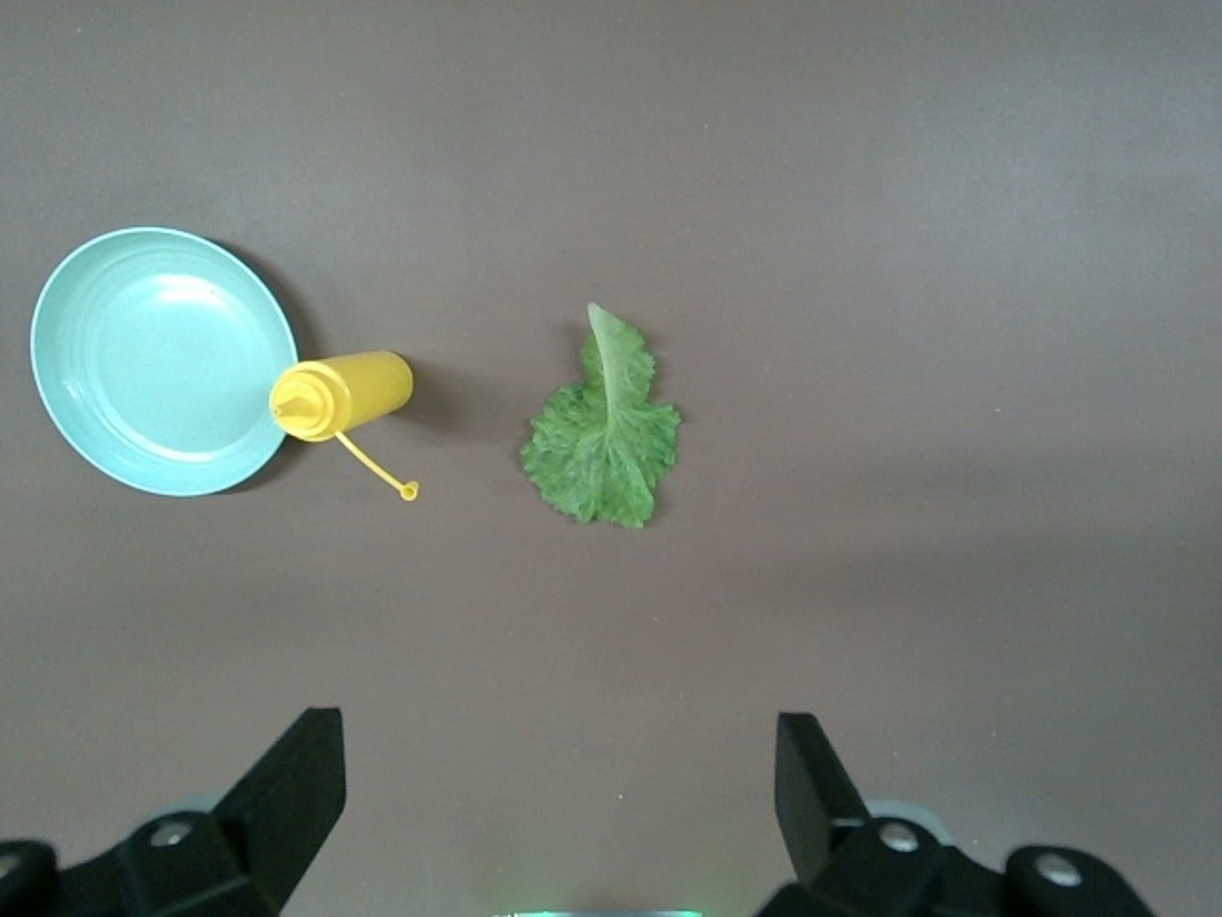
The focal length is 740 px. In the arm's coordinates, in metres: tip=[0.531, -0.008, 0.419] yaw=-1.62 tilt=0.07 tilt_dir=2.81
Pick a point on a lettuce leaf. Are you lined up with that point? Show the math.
Lettuce leaf: at (600, 449)
Where the gripper would land: (606, 443)
Error right in the picture ≈ -0.005 m
Error up in the picture ≈ -0.005 m
Picture right, in the arm's axes = (cos(yaw), sin(yaw)) = (cos(-1.62), sin(-1.62)) = (-0.049, -0.999)
Picture up, in the arm's axes = (-sin(yaw), cos(yaw)) = (0.999, -0.049)
Move = error right * picture right + error up * picture up = -0.005 * (-0.049, -0.999) + (-0.005) * (0.999, -0.049) = (-0.005, 0.005) m
New position = tip + move = (0.531, -0.008) + (-0.005, 0.005) = (0.526, -0.003) m
Distance to move = sqrt((-0.005)^2 + 0.005^2) = 0.007 m
Lined up (within 0.02 m)? 0.007 < 0.02, so yes
